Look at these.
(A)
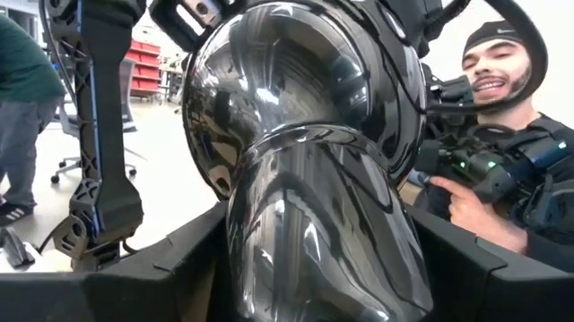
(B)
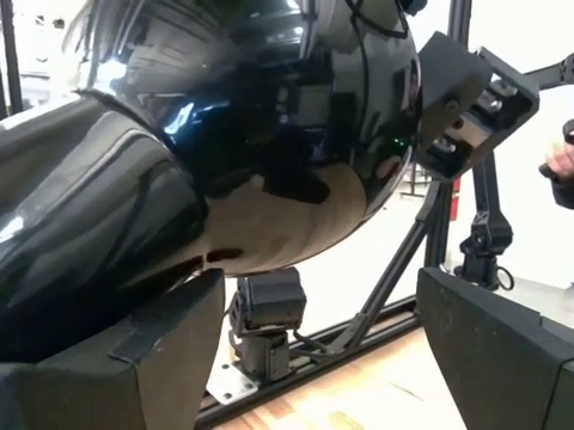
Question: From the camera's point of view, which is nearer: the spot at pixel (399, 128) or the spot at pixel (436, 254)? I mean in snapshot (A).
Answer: The spot at pixel (436, 254).

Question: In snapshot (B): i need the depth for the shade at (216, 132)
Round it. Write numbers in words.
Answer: Nine centimetres.

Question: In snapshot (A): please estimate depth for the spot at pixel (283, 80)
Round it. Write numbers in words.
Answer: Ten centimetres.

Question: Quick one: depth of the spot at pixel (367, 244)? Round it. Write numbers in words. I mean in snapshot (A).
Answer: Seven centimetres.

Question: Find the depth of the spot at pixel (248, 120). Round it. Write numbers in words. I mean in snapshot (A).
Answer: Eleven centimetres.

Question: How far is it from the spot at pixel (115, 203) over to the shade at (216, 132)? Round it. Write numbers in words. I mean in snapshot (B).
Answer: Three centimetres.

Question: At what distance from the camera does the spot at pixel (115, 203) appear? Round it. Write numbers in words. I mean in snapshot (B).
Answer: Eight centimetres.

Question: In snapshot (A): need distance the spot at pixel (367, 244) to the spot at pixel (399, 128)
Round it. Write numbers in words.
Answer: Six centimetres.

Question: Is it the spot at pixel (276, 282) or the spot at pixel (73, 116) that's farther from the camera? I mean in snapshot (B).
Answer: The spot at pixel (276, 282).

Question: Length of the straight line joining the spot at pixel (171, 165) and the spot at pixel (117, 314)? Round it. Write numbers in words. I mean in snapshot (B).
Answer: Three centimetres.

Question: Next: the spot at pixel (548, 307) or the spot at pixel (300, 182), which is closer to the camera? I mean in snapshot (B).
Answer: The spot at pixel (300, 182).

